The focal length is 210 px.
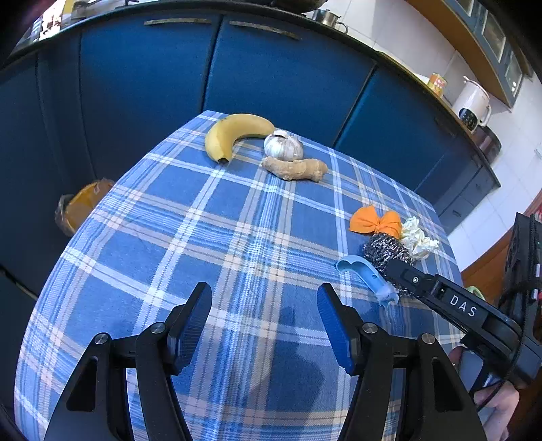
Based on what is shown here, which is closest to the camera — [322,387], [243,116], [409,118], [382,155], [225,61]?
[322,387]

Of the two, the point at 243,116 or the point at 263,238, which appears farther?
the point at 243,116

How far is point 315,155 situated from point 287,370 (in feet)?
0.99

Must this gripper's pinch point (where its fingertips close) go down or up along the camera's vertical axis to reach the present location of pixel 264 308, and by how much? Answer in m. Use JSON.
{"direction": "down", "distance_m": 0.023}

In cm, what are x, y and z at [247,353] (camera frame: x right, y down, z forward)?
(-1.3, 8.3, 12.6)

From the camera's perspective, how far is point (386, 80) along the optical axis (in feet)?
1.23

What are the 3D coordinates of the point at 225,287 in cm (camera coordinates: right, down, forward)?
(-3.1, 4.2, 15.2)

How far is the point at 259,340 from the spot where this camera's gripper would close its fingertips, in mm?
42

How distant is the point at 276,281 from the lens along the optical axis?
16.7cm

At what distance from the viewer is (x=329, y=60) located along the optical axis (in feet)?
1.15

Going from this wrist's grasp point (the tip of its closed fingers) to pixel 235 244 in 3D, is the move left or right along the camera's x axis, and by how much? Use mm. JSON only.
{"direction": "left", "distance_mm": 26}

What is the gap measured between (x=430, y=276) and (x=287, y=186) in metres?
0.18

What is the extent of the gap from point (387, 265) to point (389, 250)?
0.02 m

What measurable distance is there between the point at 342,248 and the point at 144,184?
8.71 inches

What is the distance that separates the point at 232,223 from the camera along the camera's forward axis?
7.54 inches

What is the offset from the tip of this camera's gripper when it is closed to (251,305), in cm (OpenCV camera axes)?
(-1.1, 2.0, 1.8)

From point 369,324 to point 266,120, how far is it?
0.31 metres

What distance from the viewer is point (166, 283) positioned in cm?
13.9

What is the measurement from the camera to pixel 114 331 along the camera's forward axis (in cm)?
10.4

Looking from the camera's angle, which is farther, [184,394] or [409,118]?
[409,118]

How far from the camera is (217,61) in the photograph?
34.1cm

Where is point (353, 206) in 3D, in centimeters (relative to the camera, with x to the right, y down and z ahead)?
(11.8, -3.4, 26.5)

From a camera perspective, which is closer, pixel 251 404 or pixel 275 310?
pixel 251 404

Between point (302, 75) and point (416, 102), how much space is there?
0.37 meters

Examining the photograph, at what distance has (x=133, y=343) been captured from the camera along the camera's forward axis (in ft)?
0.21

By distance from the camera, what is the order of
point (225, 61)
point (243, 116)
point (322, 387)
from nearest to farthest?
1. point (322, 387)
2. point (243, 116)
3. point (225, 61)

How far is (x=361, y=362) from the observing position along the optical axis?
0.198 feet
